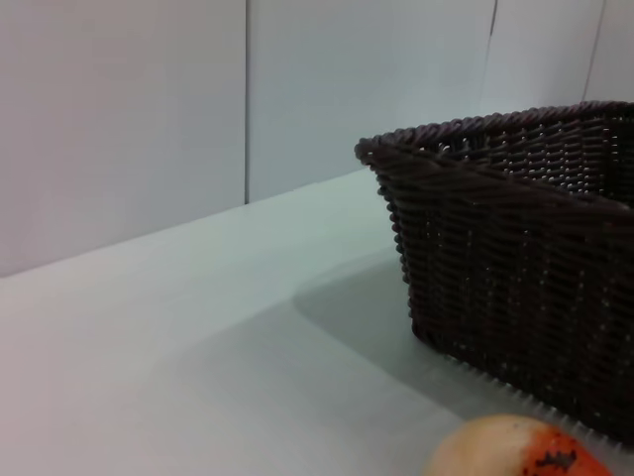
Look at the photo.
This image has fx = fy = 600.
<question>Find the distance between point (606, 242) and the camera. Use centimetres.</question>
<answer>22.8 cm.</answer>
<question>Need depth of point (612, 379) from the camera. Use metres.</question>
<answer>0.261 m.</answer>
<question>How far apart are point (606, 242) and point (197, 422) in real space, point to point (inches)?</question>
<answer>7.5 in.</answer>
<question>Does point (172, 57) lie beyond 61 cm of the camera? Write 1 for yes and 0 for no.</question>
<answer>0</answer>
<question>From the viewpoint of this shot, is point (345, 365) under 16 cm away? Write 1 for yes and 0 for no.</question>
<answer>0</answer>
